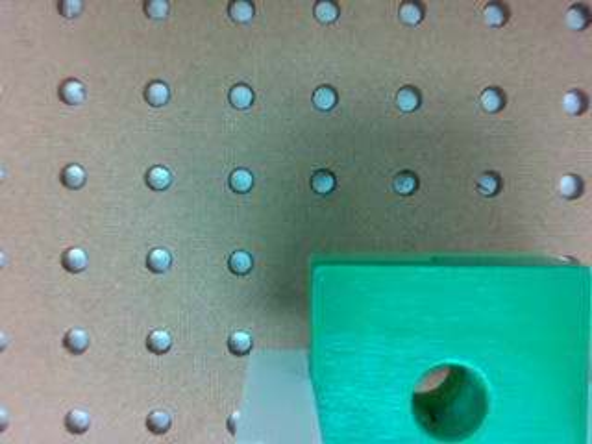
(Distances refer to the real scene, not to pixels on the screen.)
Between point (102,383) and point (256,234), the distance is 66 mm.
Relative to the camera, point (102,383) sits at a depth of 177 mm.
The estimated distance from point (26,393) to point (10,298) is 30 mm.
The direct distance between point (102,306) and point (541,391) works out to 124 mm.
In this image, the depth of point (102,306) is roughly 175 mm.
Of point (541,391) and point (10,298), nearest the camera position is point (541,391).
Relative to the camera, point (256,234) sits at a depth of 174 mm.
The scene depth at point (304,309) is 176 mm.
